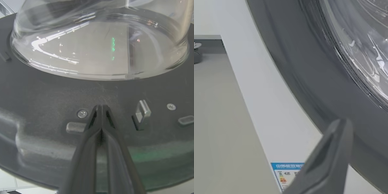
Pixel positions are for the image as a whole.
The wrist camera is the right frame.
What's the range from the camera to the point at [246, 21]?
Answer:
about 40.6 cm
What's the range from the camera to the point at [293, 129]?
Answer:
about 49.3 cm
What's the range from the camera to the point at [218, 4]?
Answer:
about 40.5 cm
